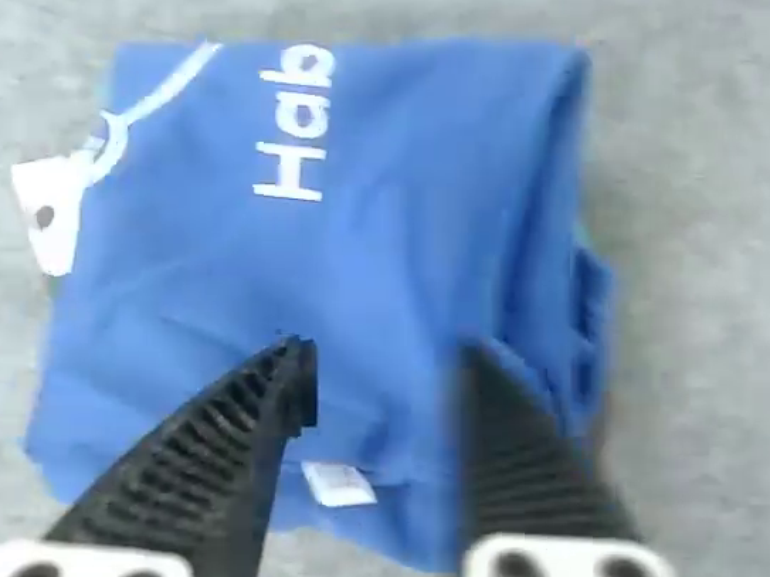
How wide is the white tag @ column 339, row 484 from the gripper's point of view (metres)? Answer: Edge to edge, the white tag @ column 339, row 484 spans 0.012 m.
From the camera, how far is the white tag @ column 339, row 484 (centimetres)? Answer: The estimated depth of the white tag @ column 339, row 484 from the camera is 19.3 cm.
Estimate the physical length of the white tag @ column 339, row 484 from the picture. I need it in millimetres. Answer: Taking its longest dimension, the white tag @ column 339, row 484 measures about 18 mm.
